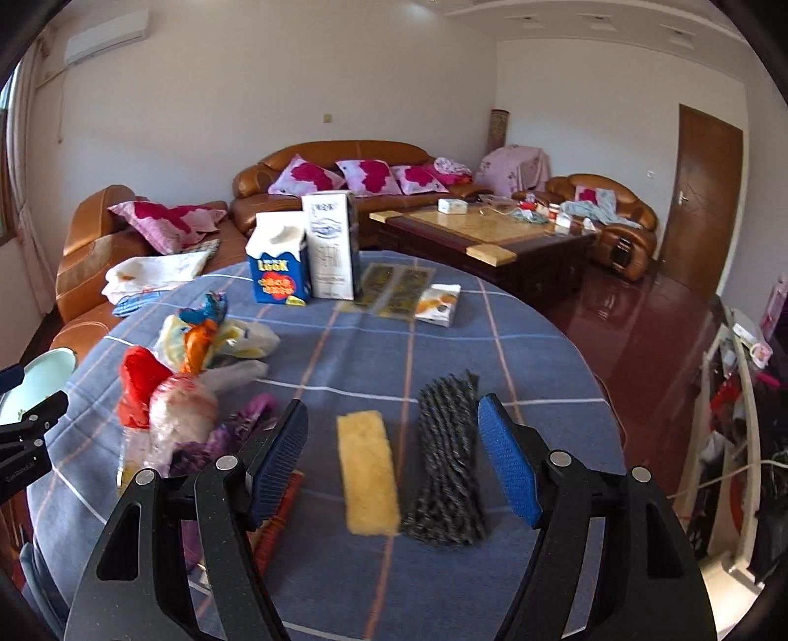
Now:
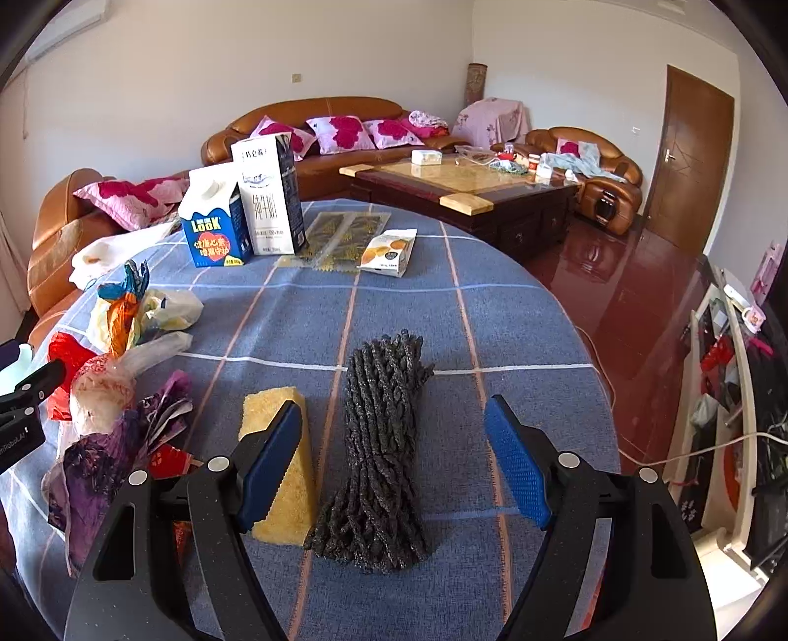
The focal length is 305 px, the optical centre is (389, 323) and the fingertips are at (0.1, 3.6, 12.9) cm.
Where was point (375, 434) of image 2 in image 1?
[449, 445]
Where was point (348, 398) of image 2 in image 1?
[423, 420]
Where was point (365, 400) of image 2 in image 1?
[439, 421]
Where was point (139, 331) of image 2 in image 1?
[210, 355]
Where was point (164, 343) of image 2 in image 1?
[242, 369]
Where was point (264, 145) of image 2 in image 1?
[334, 201]
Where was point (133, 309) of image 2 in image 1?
[212, 335]
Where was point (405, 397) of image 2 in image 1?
[470, 419]
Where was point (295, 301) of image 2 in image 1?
[360, 342]
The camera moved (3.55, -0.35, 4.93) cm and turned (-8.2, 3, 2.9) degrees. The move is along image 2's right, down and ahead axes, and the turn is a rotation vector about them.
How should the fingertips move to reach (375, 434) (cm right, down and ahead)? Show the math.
Match in image 1: (449, 445)
Lens distortion: too large to triangulate
Depth ≈ 12.9 cm
Right of the camera ≈ -0.6 cm
Down from the camera ≈ 4.9 cm
From the fingertips = (right, down, depth) − fingertips = (-0.6, 4.9, 12.9) − (0.1, 3.6, 12.9) = (-0.7, 1.3, 0.0) cm
If I closed now, would that point be between the fingertips? maybe
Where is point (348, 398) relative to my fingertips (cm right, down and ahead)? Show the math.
Match in image 1: (423, 420)
Lens distortion: small
Corrected for the turn = (423, 420) rotated by (8.2, -3, -2.9) degrees = (410, 372)
Shift in x = 410 − 348 = 62 px
Pixels from centre = 410 − 389 = 21 px
Depth = (focal length × move right − pixels from centre × move ahead) / shift = (305 × 3.55 − 21 × 4.93) / 62 = (1082.75 − 103.53) / 62 = 979.22 / 62 = 15.8 cm
Right of the camera ≈ -2.2 cm
Down from the camera ≈ 4.0 cm
From the fingertips = (right, down, depth) − fingertips = (-2.2, 4.0, 15.8) − (0.1, 3.6, 12.9) = (-2.3, 0.4, 2.9) cm
If I closed now, would that point be between the fingertips? no
